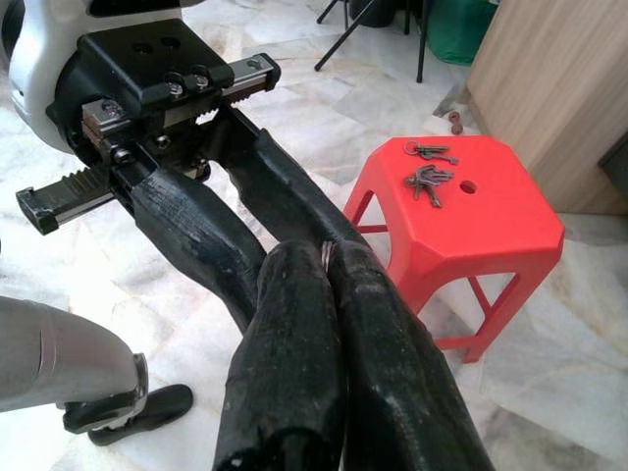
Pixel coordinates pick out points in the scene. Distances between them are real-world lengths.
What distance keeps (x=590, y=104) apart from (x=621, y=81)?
0.290 ft

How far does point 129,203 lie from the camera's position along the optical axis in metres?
0.122

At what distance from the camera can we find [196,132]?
0.140 metres

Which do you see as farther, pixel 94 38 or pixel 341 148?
pixel 341 148

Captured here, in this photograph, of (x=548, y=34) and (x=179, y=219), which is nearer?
(x=179, y=219)

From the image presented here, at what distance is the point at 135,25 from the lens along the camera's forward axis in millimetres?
127

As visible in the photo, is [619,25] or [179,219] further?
[619,25]

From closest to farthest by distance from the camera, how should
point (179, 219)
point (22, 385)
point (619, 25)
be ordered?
point (179, 219), point (22, 385), point (619, 25)

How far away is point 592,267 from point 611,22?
0.578 metres

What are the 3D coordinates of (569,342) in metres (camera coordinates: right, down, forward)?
(0.588, 0.248, 0.899)

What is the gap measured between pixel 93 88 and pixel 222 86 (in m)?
0.038

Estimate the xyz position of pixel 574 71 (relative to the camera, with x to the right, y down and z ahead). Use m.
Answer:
(0.674, -0.419, 1.008)

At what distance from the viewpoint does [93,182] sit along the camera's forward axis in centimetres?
13.0

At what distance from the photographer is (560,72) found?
1.056m

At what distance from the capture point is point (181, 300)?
3.026 feet

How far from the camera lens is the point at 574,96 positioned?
1006 millimetres

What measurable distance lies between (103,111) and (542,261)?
0.610m

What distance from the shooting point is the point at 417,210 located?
1.971 feet

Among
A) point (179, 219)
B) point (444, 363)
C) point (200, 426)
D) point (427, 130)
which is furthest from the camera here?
point (427, 130)

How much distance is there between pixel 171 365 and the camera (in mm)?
828

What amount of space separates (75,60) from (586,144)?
1139 mm

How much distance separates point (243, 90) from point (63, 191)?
7.0 cm

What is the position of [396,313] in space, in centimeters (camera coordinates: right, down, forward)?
(1.4, 1.3, 6.6)
